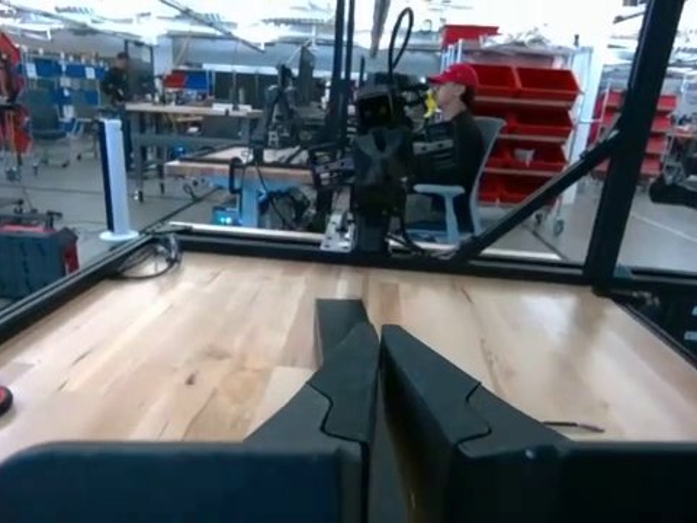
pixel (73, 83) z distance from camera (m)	4.260
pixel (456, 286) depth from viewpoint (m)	0.698
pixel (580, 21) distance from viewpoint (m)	3.527
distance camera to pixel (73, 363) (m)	0.440
